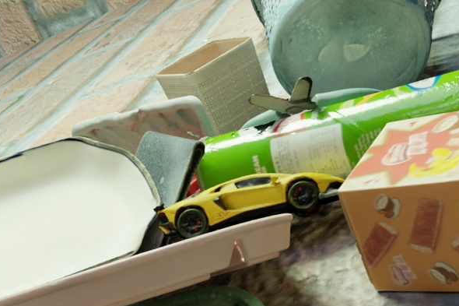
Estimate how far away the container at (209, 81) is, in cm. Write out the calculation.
Edges: (166, 96), (254, 46)
Physical size: about 11.2 cm
Size in pixels = sqrt((254 - 166)^2 + (96 - 46)^2) = 101 px
Focal length: about 710 px
Depth = focal length * physical size / size in pixels = 710 * 11.2 / 101 = 78.7 cm
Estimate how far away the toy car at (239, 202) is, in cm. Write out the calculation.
Edges: (158, 219), (343, 181)
Physical size: about 15.0 cm
Size in pixels = sqrt((343 - 158)^2 + (219 - 181)^2) = 189 px
Depth = focal length * physical size / size in pixels = 710 * 15.0 / 189 = 56.3 cm
